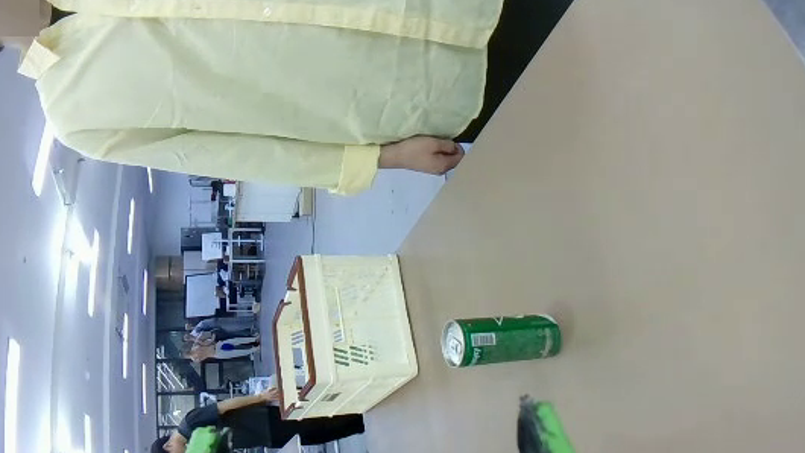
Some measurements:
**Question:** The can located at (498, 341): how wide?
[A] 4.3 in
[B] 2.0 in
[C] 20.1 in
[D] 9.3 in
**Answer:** [B] 2.0 in

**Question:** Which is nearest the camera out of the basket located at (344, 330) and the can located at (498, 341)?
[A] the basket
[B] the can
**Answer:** [B] the can

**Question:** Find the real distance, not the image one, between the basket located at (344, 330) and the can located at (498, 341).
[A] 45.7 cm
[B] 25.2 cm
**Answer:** [A] 45.7 cm

